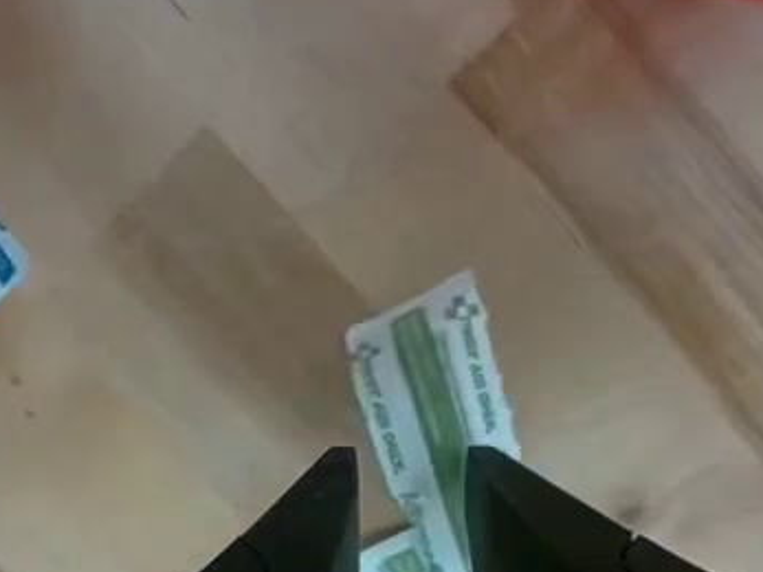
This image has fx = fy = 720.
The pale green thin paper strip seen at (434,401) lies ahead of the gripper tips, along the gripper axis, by 0.5 inches.
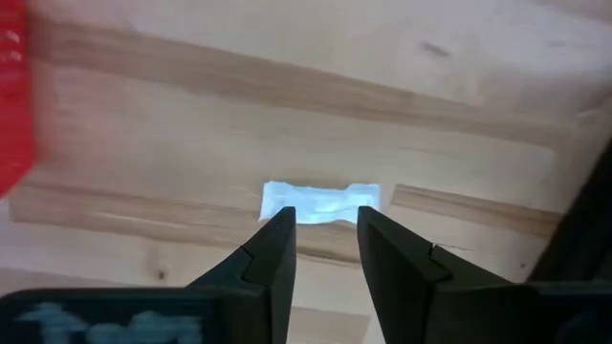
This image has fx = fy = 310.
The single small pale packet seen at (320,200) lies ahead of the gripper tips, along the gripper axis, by 1.8 inches.
